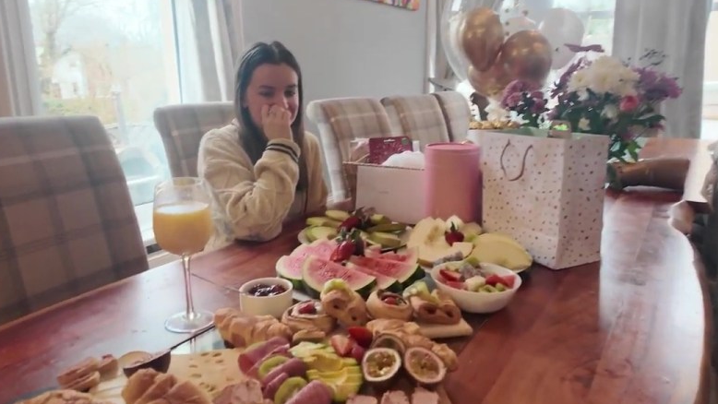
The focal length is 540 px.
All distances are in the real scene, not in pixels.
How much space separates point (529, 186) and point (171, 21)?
77.6 inches

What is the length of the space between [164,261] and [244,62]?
3.72 feet

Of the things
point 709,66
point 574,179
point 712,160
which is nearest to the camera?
point 574,179

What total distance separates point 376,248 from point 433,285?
0.16 metres

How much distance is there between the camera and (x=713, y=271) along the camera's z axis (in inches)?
63.8

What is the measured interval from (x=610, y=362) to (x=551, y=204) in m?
0.32

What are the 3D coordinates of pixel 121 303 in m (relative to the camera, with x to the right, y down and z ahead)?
(-0.36, 0.15, 0.81)

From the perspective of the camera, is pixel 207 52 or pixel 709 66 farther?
pixel 709 66

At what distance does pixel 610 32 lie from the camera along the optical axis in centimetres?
394

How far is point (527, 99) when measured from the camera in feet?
3.26

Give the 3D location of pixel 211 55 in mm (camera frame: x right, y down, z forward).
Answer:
(-625, -621, 2259)

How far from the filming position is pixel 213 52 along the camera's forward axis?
2.27m

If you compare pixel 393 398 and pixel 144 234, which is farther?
pixel 144 234

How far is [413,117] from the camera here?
244 cm

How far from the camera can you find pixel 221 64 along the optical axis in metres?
2.28

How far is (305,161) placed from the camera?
155 cm

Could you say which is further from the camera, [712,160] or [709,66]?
[709,66]

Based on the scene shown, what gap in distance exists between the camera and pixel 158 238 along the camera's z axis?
825 millimetres

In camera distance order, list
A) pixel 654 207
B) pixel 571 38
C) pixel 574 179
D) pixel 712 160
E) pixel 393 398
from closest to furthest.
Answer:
1. pixel 393 398
2. pixel 574 179
3. pixel 654 207
4. pixel 712 160
5. pixel 571 38

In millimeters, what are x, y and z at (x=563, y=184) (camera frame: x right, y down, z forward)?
(334, -30, 875)

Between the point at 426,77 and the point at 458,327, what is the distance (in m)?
3.80

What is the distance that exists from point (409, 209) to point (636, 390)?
640 millimetres

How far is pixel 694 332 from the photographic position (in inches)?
27.6
